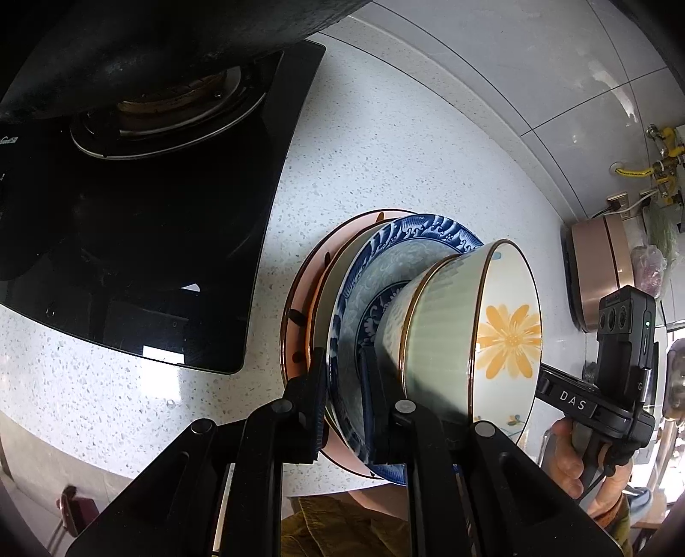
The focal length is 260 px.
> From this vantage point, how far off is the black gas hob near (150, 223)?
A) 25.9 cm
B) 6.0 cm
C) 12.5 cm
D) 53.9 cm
C
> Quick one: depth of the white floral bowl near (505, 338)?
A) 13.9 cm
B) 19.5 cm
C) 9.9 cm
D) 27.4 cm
A
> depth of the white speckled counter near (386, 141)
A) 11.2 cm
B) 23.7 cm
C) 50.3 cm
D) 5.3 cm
B
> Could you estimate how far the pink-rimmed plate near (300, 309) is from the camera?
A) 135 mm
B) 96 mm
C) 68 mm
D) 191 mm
A
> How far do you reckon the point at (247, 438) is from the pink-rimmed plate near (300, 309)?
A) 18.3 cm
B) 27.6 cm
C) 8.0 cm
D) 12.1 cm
C
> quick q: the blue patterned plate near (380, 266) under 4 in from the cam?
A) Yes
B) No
B
